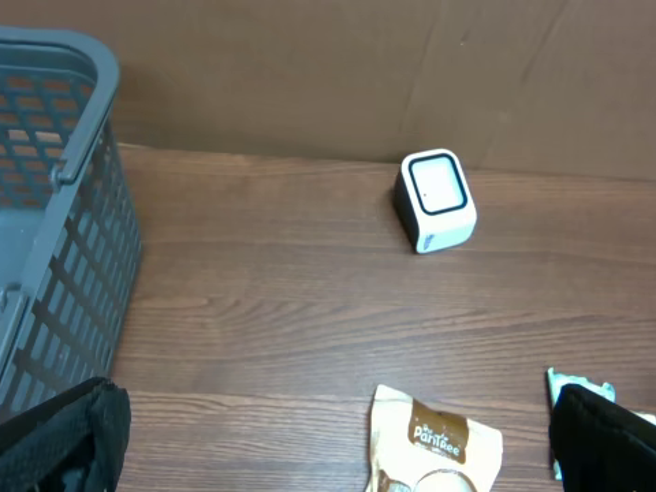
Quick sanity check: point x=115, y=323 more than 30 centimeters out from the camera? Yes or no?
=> Yes.
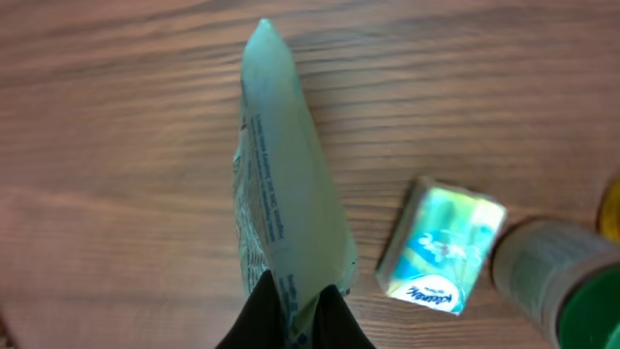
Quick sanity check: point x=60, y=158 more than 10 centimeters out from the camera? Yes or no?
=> Yes.
